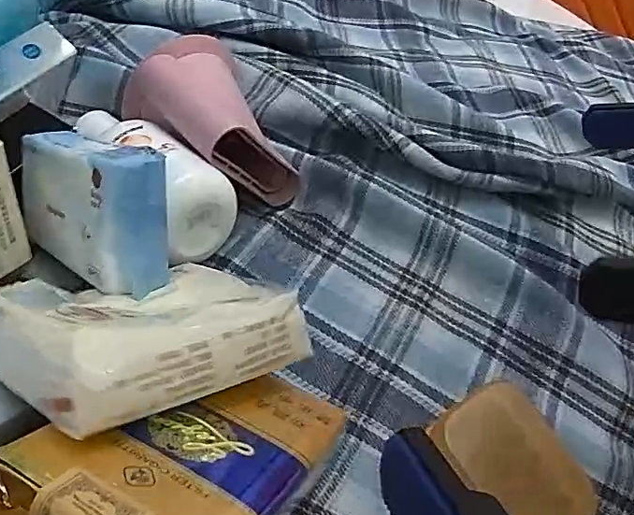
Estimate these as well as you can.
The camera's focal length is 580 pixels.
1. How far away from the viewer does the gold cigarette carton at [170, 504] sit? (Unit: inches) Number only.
4.0
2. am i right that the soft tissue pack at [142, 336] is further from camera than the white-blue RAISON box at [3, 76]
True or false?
False
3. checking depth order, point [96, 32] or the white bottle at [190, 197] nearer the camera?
white bottle at [190, 197]
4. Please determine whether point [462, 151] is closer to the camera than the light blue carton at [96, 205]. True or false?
False
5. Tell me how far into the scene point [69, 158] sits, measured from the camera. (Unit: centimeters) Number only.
16.2
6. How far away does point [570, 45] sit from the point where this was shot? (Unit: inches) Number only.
16.1
